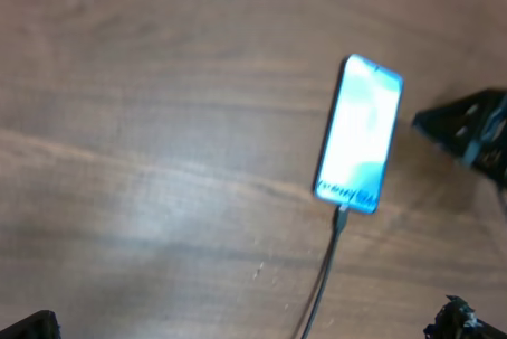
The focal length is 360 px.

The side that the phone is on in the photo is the right.
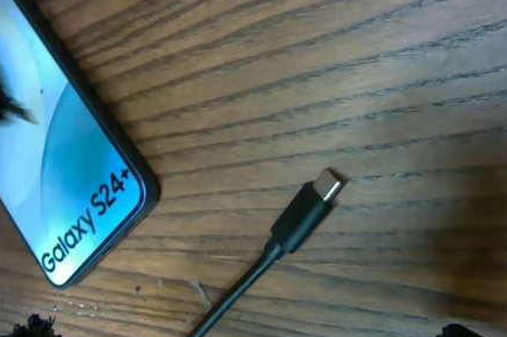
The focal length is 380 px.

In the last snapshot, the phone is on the left.
